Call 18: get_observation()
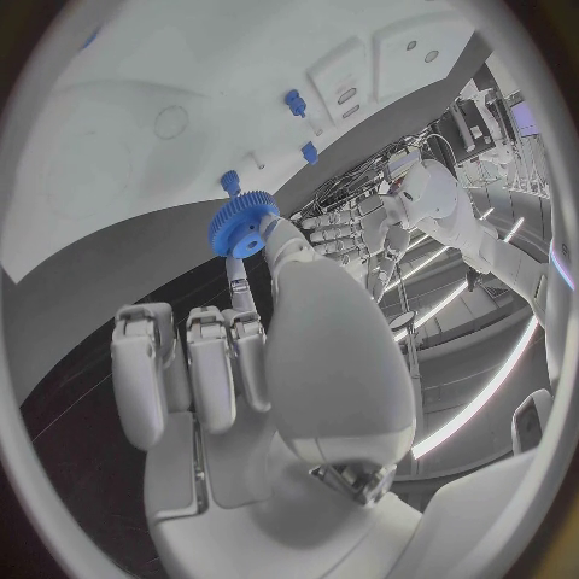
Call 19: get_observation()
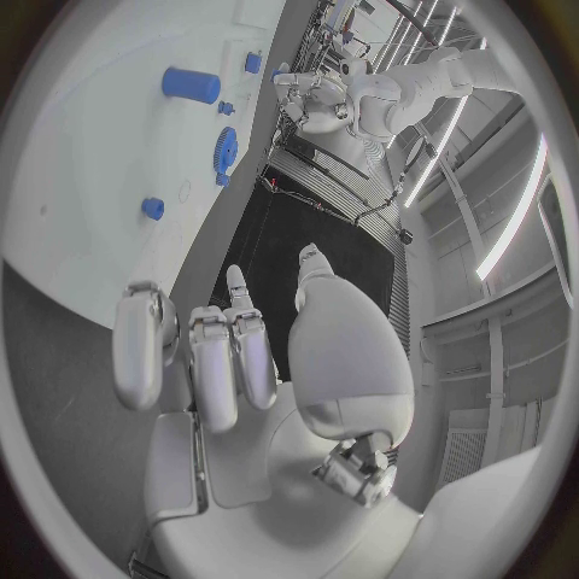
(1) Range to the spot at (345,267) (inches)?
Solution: 44.2 inches
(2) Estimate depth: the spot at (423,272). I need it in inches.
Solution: 73.8 inches
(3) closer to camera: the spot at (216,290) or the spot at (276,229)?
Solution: the spot at (216,290)
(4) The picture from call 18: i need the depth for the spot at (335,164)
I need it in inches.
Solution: 14.6 inches
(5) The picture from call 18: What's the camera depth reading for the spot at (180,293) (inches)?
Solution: 26.1 inches
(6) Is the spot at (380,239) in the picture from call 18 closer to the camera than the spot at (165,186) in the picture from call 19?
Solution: nope
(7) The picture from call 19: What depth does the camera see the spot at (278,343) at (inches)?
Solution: 35.6 inches
